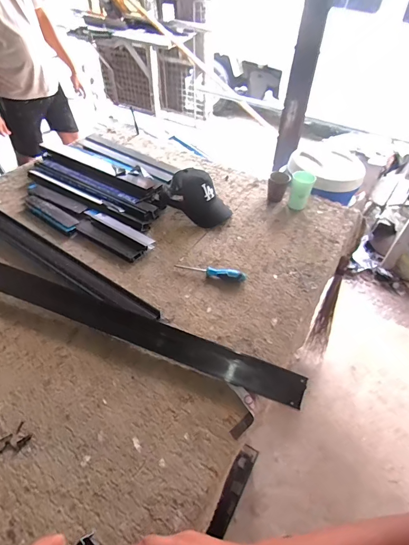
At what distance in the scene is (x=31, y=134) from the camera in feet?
6.479

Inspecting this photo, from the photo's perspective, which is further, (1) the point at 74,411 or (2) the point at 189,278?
(2) the point at 189,278

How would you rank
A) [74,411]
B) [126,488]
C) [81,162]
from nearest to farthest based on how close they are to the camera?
[126,488] < [74,411] < [81,162]

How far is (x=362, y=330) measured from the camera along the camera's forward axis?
1.772 metres

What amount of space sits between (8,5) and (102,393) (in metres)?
1.806

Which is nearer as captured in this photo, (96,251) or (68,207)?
(96,251)

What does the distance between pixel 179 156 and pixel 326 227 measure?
68.8cm

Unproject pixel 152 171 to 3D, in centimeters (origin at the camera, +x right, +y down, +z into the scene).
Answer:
(-19.5, -37.8, 126.1)

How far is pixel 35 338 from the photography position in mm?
791

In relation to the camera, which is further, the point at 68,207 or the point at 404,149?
the point at 404,149

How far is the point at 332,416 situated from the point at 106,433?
114.8cm

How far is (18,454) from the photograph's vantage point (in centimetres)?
61.5

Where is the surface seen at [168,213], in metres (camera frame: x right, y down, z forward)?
(-0.124, -0.200, 1.143)

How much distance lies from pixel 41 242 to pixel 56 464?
0.615 metres

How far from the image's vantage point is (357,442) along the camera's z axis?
1.385 meters

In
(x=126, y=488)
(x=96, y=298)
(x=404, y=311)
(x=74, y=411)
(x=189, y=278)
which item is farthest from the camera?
(x=404, y=311)

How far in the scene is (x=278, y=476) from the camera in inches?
50.65

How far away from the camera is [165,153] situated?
4.736 ft

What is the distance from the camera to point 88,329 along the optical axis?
0.802 metres

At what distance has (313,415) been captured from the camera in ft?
4.733

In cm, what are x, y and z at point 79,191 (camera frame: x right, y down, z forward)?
(-42.9, -27.8, 116.0)

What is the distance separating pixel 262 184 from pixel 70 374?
0.950 m

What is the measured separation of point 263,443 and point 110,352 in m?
0.899
